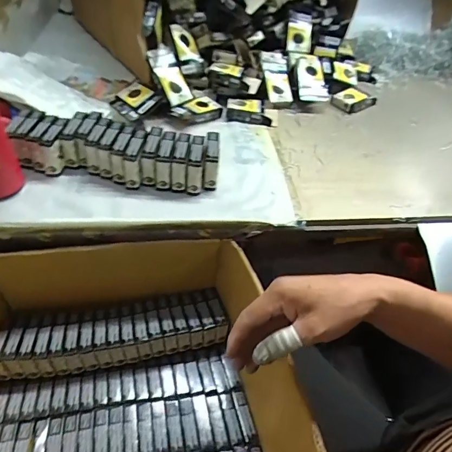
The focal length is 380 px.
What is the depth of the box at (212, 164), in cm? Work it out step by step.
Edges: (214, 132), (208, 190)
Actual span ~ 8.7 cm
Span in pixels = sqrt((214 - 208)**2 + (190 - 132)**2) = 58 px
Distance = focal length * actual span / span in pixels = 380 * 8.7 / 58 = 57.0 cm
